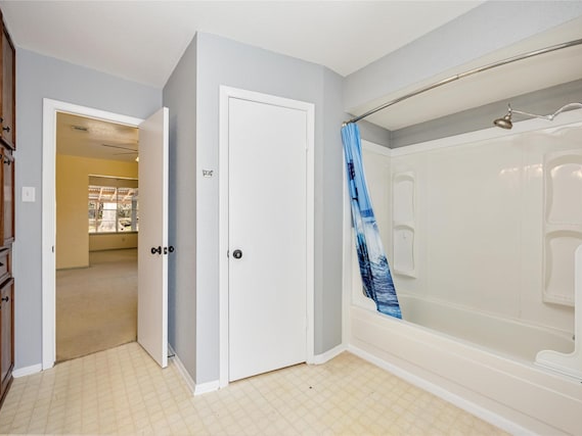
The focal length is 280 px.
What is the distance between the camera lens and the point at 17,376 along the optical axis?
2.13 m

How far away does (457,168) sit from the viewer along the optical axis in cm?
273

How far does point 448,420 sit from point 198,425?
1.44 metres

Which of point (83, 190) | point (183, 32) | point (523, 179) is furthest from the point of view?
point (83, 190)

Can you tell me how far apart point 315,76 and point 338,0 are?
69 centimetres

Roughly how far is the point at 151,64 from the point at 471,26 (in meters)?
2.29

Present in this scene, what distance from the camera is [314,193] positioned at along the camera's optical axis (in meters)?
2.30

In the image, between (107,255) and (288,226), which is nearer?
(288,226)

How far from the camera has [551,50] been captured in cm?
137

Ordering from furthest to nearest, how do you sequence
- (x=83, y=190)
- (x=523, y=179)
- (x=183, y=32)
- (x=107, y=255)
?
(x=107, y=255) > (x=83, y=190) > (x=523, y=179) > (x=183, y=32)

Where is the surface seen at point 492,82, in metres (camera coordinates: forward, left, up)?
(2.04, -1.48, 1.00)

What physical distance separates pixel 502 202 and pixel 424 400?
1766 mm

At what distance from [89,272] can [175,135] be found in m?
4.96

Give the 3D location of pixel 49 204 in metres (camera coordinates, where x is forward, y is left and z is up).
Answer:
(2.28, 1.87, 0.10)

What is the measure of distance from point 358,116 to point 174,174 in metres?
1.61

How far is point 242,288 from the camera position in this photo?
2.05m

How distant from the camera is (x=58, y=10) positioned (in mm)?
1759

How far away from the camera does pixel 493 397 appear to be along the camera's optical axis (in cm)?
158

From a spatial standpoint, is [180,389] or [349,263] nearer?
[180,389]

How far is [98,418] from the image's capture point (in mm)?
1697

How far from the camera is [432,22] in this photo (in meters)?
1.76

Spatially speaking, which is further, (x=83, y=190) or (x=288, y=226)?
(x=83, y=190)

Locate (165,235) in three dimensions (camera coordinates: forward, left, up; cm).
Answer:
(219, 95, -13)
